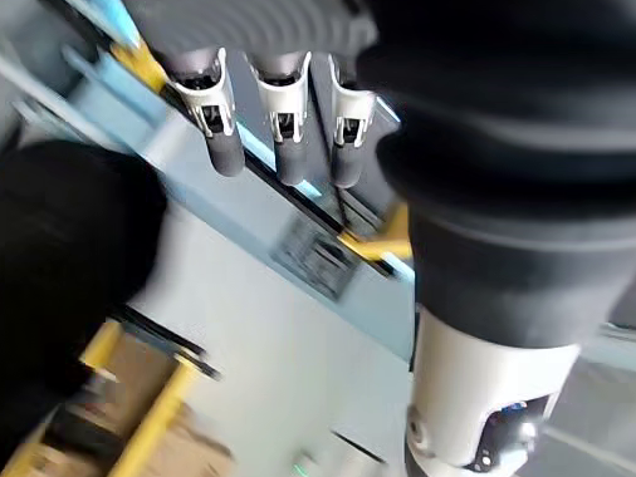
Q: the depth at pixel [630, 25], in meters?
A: 0.047
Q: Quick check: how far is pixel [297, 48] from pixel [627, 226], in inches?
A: 3.3
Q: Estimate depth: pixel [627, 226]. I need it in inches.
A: 2.4
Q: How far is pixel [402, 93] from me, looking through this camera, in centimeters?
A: 6.8
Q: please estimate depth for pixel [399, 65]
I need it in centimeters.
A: 6.5
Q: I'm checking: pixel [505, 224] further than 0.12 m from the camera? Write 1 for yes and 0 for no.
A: 0
